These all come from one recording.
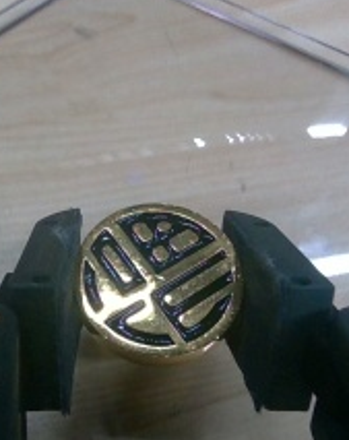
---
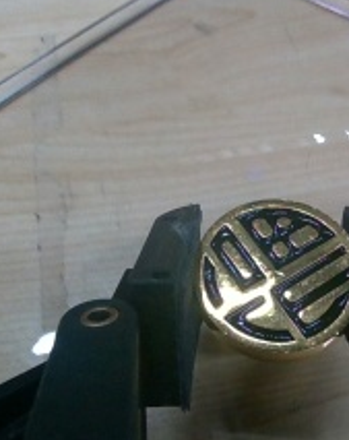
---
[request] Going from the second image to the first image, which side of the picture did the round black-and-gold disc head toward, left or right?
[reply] left
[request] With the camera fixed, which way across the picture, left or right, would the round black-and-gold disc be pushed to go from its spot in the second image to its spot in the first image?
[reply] left
